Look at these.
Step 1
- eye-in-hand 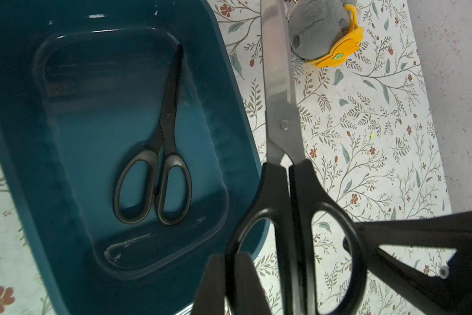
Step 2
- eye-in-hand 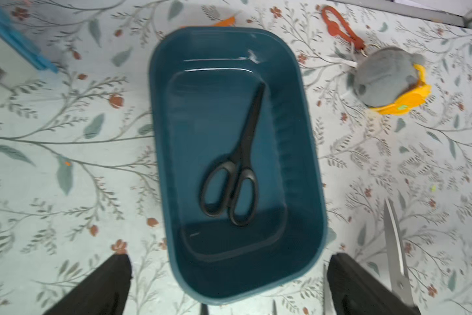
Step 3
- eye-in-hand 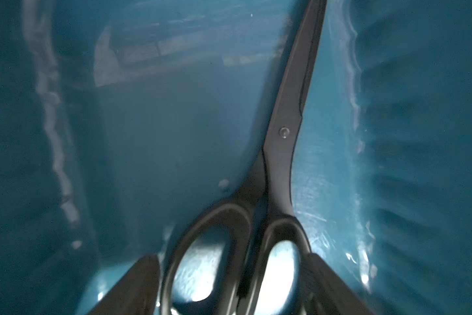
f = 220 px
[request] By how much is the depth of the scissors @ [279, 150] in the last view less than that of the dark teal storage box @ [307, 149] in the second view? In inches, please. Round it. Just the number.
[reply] 6
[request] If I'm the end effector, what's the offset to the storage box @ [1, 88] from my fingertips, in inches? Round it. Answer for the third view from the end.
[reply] left: 6, up: 2, forward: 3
